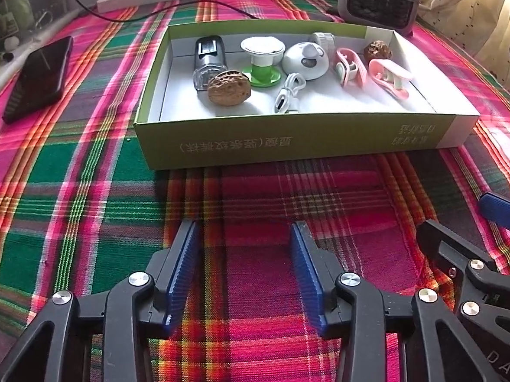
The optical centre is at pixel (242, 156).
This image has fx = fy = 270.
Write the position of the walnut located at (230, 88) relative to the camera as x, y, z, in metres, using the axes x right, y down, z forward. (-0.008, -0.047, 0.168)
